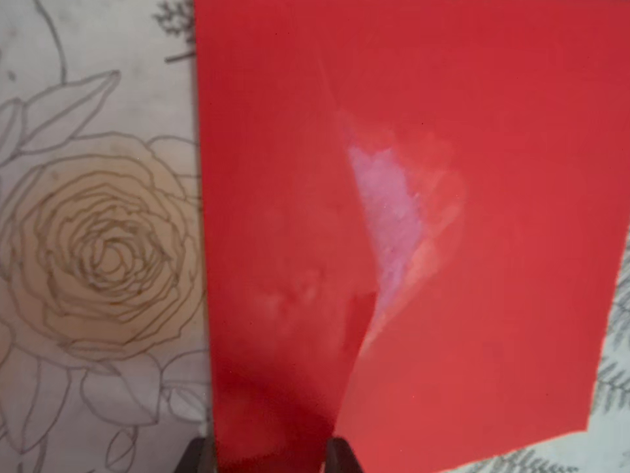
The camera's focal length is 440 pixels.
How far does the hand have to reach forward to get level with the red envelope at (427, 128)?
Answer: Estimated 23 mm.
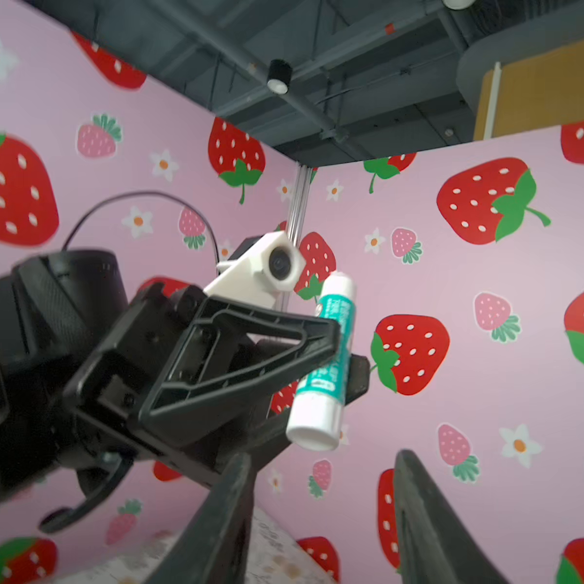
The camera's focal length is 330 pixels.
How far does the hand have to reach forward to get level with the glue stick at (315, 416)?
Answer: Estimated 19 mm.
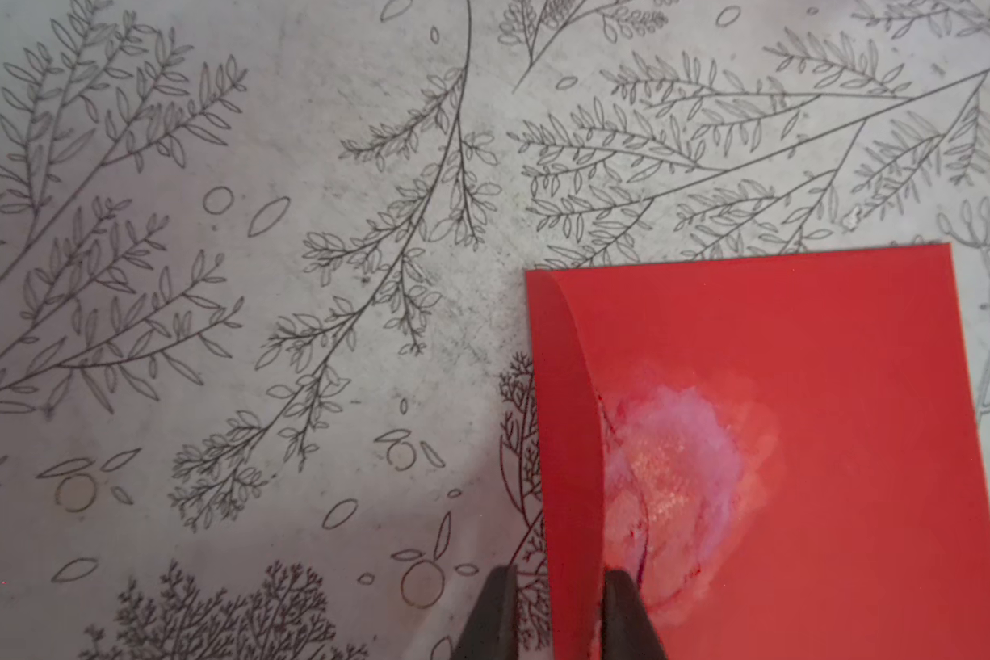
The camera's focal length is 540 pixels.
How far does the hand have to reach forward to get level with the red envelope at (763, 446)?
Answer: Estimated 28 mm.
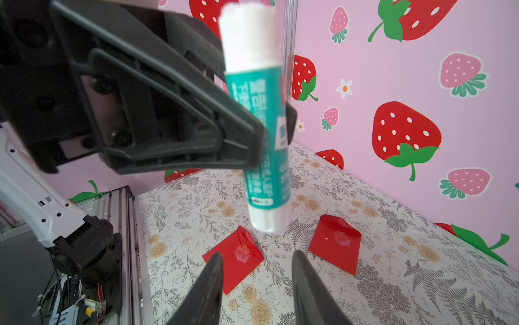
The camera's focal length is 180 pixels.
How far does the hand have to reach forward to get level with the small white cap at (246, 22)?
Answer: Estimated 12 mm.
